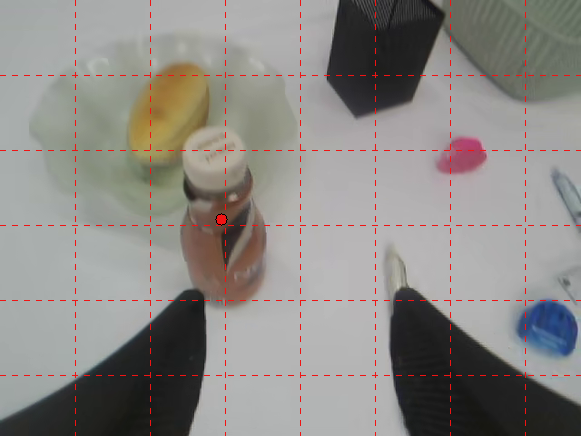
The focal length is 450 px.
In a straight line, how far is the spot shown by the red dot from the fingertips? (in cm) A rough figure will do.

14 centimetres.

